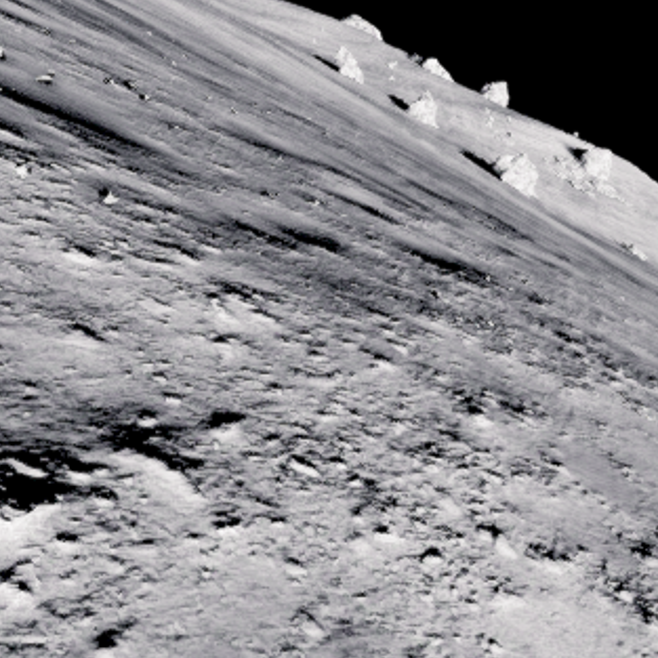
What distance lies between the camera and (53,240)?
2.04 m

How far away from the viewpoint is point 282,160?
5.53 meters

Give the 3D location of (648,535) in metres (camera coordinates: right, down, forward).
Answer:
(0.91, 0.58, 1.78)

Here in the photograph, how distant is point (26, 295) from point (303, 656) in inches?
43.1

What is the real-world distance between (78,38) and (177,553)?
251 inches

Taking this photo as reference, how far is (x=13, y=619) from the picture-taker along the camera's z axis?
3.12ft

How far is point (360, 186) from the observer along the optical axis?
20.3 ft

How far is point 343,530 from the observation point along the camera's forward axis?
1331mm

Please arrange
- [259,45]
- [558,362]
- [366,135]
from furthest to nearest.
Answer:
[259,45], [366,135], [558,362]

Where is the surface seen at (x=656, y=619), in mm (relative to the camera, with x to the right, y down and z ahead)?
(756, 667, 1446)

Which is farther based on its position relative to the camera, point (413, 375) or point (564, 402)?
point (564, 402)

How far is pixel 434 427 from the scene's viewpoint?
185 centimetres

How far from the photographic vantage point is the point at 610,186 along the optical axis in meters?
61.3

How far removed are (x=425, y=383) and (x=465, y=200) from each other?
9.33m

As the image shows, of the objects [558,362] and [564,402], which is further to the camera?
[558,362]

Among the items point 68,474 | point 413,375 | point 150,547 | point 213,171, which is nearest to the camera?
point 150,547

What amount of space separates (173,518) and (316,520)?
0.27 meters

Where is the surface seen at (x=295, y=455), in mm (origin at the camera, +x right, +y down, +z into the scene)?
(-60, 271, 1495)

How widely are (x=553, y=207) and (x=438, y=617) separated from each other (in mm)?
46363

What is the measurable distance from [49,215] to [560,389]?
78.6 inches

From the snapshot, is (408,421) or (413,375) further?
(413,375)

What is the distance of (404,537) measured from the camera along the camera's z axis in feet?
4.53

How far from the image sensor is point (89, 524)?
1.13 meters
